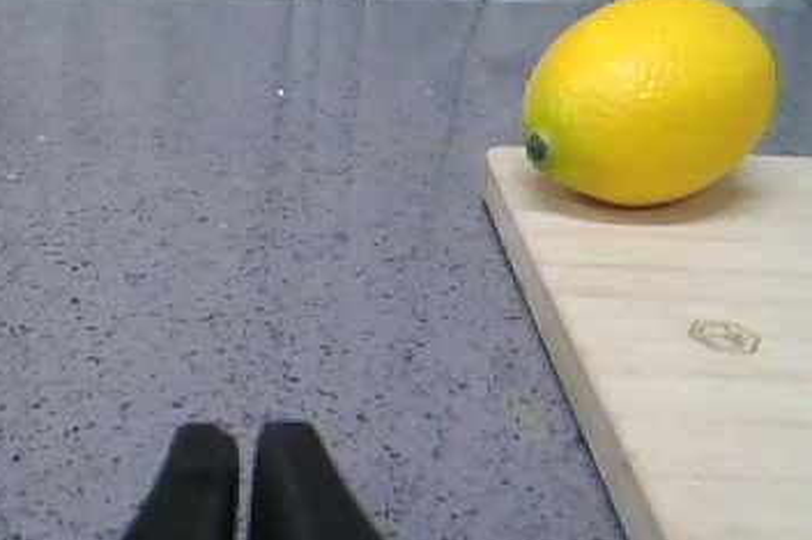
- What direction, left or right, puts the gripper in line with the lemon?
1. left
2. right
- 2. right
